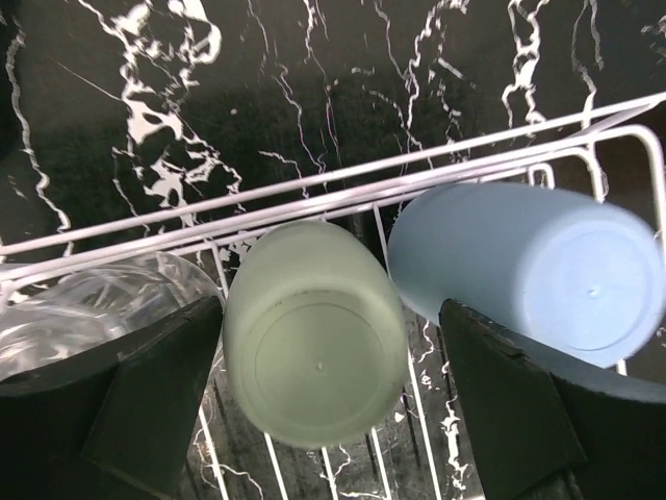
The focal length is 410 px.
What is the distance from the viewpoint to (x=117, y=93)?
0.694 ft

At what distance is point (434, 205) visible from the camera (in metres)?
0.182

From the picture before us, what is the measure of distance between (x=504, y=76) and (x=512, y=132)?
3.4cm

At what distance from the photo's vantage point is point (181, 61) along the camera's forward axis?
0.704 feet

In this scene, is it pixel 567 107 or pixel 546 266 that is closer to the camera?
pixel 546 266

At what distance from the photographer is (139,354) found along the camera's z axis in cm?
8.9

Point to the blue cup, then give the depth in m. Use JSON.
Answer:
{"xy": [531, 271], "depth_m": 0.119}

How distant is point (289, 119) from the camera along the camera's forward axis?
22.7 centimetres

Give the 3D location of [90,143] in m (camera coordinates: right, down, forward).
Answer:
(-0.130, -0.059, 0.213)

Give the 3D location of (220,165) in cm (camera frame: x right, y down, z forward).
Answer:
(-6.3, -4.9, 22.4)

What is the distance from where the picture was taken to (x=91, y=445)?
71 mm

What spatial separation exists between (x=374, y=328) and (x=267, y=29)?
0.183 meters

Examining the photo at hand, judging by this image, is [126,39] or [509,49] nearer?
[126,39]

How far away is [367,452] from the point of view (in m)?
0.260

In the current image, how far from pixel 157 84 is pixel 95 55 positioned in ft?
0.109

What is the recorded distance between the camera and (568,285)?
120 mm

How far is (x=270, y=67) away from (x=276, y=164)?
52 millimetres

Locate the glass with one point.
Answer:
[84, 314]

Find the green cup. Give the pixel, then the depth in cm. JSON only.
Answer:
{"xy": [317, 359], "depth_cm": 11.4}

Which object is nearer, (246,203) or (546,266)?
(546,266)
